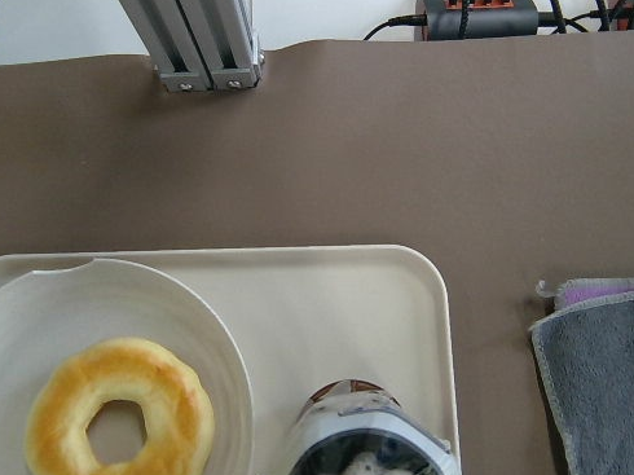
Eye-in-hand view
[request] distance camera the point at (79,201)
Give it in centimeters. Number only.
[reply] 39.8
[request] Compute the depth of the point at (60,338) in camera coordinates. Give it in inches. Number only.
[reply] 14.6
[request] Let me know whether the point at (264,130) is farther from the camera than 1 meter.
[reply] Nope.
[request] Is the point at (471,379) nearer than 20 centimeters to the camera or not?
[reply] Nope.
